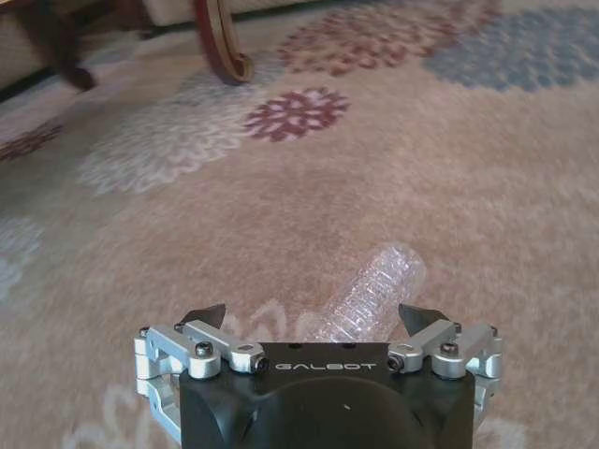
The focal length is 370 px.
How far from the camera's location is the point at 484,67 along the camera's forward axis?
2.200ft

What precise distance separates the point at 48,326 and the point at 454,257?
1.673ft

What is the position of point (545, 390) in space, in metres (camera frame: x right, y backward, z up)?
(0.196, -0.283, -0.128)

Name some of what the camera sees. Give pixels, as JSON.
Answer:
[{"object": "bottle", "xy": [370, 295]}]

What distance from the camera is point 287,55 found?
3.235 feet

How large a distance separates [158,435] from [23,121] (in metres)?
1.243

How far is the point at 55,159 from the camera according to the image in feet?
2.873

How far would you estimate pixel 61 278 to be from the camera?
1.775 ft

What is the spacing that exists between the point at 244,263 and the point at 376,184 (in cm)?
21.1

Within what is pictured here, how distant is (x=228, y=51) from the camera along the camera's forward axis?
86.5cm

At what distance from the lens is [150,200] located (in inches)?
24.90

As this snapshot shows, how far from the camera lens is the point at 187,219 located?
1.857 feet

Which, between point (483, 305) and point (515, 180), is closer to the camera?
point (483, 305)

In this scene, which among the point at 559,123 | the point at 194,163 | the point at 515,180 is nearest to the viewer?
the point at 515,180

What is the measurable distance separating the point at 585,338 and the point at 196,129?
0.736 meters

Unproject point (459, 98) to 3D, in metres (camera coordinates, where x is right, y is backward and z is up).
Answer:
(0.280, -0.617, 0.219)

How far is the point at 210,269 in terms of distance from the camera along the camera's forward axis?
18.62 inches

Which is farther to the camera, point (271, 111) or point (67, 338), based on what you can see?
point (271, 111)
